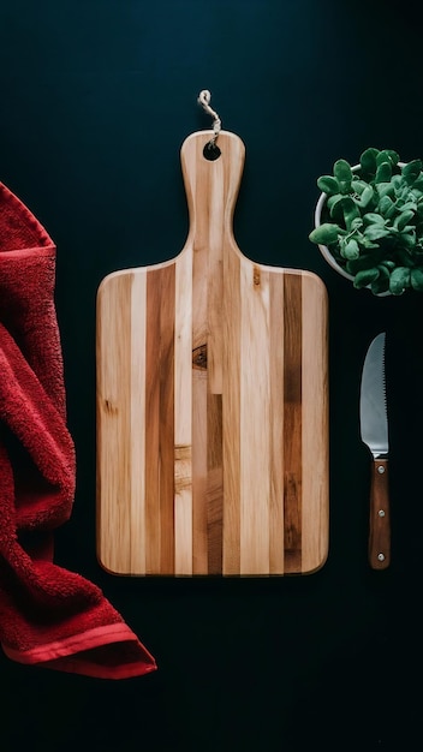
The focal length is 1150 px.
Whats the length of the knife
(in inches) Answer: 8.6 inches.
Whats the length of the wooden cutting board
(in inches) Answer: 16.7 inches.
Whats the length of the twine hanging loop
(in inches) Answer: 2.1 inches.
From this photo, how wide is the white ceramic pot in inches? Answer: 4.1 inches.
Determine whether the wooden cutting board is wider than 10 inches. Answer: No.
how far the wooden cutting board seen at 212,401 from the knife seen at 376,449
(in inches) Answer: 6.5 inches.
